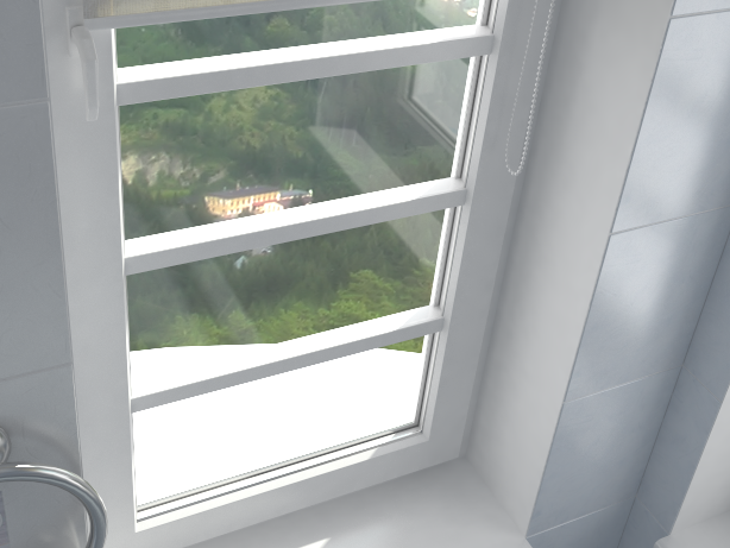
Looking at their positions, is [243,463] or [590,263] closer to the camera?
[590,263]

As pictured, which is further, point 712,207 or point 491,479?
point 491,479

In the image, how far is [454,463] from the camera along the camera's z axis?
2.03 meters

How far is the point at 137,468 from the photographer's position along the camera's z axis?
164 centimetres

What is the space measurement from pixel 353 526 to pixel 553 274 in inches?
23.5

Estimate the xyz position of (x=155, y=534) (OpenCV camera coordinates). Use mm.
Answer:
(-338, 420, 1726)

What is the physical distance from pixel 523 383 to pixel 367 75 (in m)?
0.65

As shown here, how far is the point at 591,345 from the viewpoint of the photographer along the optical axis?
5.38 feet

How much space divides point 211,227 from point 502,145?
17.9 inches

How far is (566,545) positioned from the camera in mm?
1988

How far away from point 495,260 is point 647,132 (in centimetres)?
39

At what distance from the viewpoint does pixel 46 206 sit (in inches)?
41.6

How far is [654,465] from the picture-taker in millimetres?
1932

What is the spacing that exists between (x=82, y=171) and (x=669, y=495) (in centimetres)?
121

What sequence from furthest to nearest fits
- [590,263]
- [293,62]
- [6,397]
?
[590,263] → [293,62] → [6,397]

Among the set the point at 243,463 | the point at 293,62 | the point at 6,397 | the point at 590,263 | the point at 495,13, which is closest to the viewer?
the point at 6,397

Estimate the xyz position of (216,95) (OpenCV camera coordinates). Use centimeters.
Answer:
(-18, -22, 131)

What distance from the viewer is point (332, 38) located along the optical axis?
4.39 ft

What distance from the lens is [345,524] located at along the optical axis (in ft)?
6.19

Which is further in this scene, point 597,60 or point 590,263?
point 590,263

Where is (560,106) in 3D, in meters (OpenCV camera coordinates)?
(0.29, -0.25, 1.54)

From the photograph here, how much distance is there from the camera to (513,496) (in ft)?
6.26

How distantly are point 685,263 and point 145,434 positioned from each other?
0.87 meters
